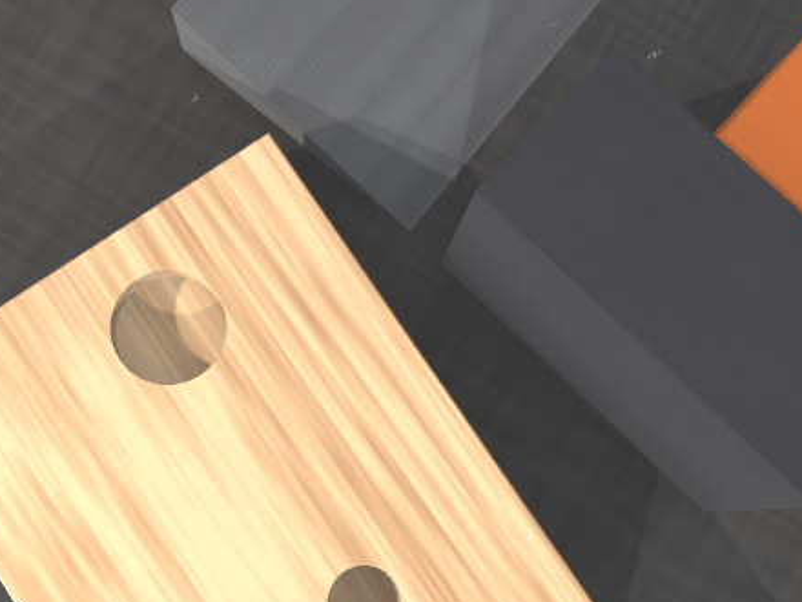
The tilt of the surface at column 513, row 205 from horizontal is 0°.
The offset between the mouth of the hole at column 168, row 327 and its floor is 8 millimetres.
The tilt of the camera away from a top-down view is 10°.
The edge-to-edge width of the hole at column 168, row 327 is 27 millimetres.
